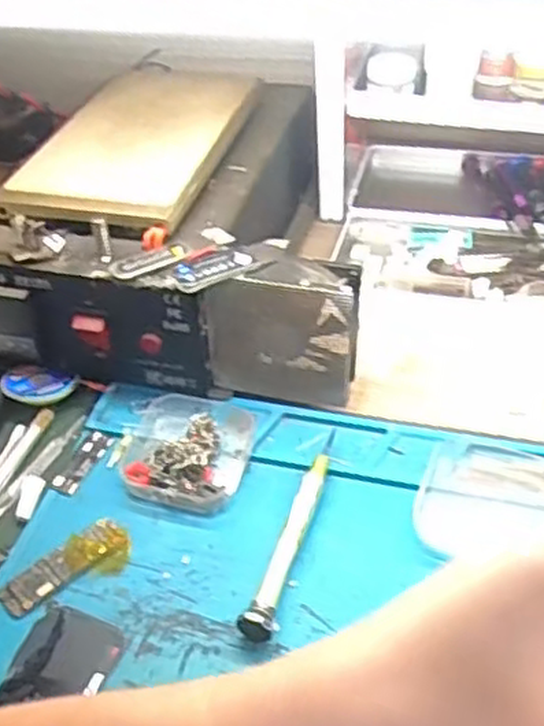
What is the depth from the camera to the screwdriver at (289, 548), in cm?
39.1
